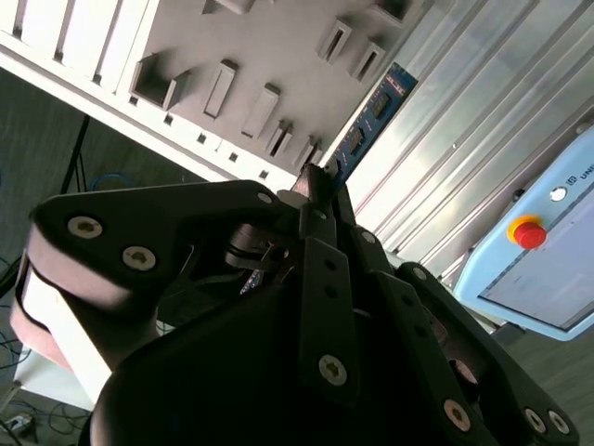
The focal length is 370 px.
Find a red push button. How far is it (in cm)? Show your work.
Position in the image: (529, 234)
Endpoints: (529, 222), (529, 248)
Size in pixels = 248 - 222 = 26 px
Actual size ≈ 2.8 cm
Depth = focal length × actual size / size in pixels = 370 × 2.8 / 26 = 39.8 cm
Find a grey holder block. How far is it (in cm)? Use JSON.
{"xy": [151, 87], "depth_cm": 35.9}
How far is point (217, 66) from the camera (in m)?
0.358
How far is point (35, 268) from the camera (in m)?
0.074
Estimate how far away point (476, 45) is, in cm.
34.6
